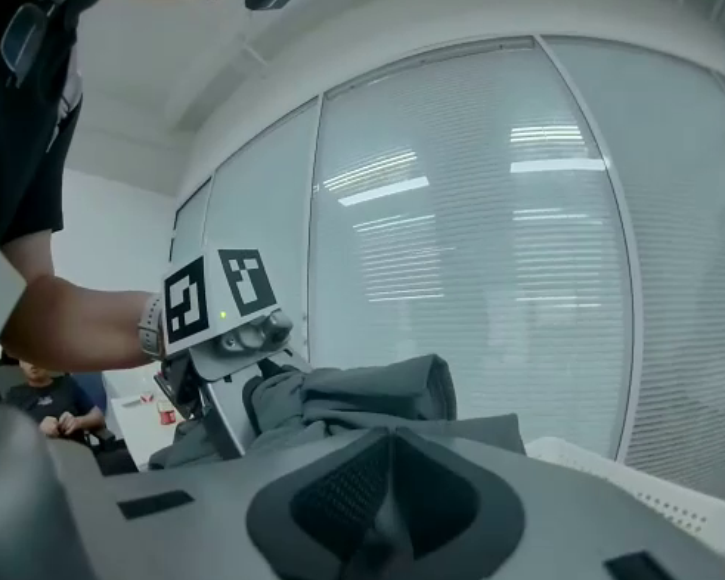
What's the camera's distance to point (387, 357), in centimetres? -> 71.3 centimetres, roughly.
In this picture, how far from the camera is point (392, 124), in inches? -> Depth: 32.2 inches.
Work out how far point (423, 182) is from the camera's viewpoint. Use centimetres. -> Its depth is about 72.2 centimetres.
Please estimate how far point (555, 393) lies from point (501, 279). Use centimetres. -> Roughly 36.9 centimetres.
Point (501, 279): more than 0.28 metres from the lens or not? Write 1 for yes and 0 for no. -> 1
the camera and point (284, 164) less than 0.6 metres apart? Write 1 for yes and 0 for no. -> 0
